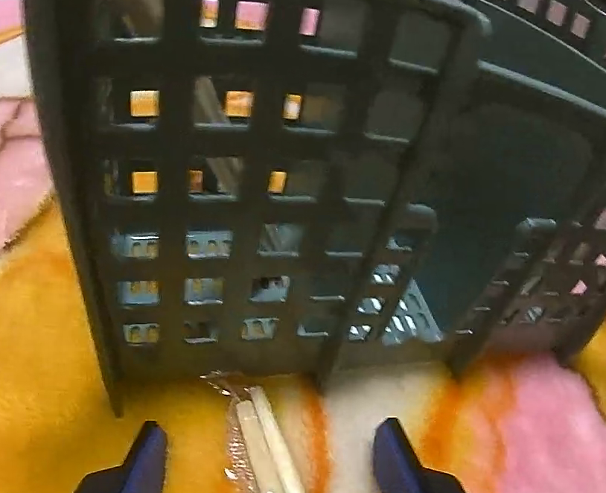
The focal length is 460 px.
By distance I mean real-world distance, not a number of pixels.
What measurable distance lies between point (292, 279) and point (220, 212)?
25mm

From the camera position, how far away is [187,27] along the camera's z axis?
0.184 ft

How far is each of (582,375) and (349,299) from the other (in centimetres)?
12.3

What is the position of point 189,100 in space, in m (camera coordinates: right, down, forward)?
(-0.016, -0.022, 0.064)

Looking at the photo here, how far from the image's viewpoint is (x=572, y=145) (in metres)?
0.087

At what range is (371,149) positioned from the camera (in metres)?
0.078

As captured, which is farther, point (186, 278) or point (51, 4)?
point (186, 278)

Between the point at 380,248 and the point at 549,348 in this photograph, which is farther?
the point at 549,348

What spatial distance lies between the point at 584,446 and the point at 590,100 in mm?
119

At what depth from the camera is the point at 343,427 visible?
0.121m

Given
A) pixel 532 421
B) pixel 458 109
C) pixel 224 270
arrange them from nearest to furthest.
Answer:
pixel 458 109
pixel 224 270
pixel 532 421

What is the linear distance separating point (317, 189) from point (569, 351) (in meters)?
0.137

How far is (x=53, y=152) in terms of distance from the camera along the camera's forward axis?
62 millimetres

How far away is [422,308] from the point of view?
138 millimetres

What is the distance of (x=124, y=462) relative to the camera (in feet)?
0.286

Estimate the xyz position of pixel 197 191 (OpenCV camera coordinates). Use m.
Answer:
(-0.018, -0.010, 0.079)

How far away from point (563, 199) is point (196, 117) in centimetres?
8.5

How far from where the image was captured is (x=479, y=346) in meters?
0.133

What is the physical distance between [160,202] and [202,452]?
0.221 ft

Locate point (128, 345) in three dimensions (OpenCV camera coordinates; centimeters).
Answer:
(-4.1, 2.2, 10.0)

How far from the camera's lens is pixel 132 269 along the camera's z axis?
0.085 metres

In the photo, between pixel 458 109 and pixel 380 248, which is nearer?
pixel 458 109

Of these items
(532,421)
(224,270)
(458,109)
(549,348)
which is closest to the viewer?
(458,109)
